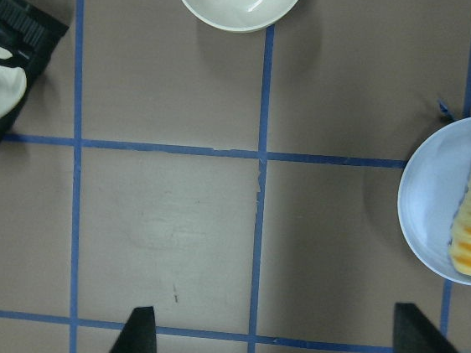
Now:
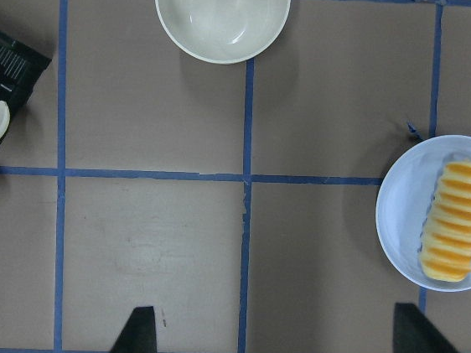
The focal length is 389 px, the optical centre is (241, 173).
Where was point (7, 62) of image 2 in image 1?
[25, 29]
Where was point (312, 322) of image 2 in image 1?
[325, 308]
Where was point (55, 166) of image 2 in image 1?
[72, 136]
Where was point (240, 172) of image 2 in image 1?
[256, 149]
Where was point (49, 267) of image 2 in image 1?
[64, 236]
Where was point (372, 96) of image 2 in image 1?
[403, 71]
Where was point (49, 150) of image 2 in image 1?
[65, 120]
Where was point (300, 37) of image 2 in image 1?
[326, 5]
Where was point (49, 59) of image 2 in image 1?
[66, 27]
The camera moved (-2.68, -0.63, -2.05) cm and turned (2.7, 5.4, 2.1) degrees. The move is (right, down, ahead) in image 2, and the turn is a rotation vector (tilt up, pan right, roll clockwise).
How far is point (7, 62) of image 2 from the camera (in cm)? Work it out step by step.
Same point in image 1: (25, 29)
Lens distortion: small
Corrected for the turn = (25, 29) rotated by (-2.7, -5.4, -2.1) degrees = (-27, 51)
Parallax in x = -27 - 7 = -34 px
Pixels from centre = -27 - 241 = -268 px
Depth = (focal length * move right - pixels from centre * move ahead) / parallax = (389 * (-2.68) - (-268) * (-2.05)) / (-34) = (-1042.52 - 549.4) / (-34) = -1591.92 / (-34) = 46.8 cm
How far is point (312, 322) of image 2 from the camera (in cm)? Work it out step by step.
Same point in image 1: (325, 308)
Lens distortion: small
Corrected for the turn = (325, 308) rotated by (-2.7, -5.4, -2.1) degrees = (294, 324)
Parallax in x = 294 - 312 = -18 px
Pixels from centre = 294 - 241 = 53 px
Depth = (focal length * move right - pixels from centre * move ahead) / parallax = (389 * (-2.68) - 53 * (-2.05)) / (-18) = (-1042.52 - (-108.65)) / (-18) = -933.87 / (-18) = 51.9 cm
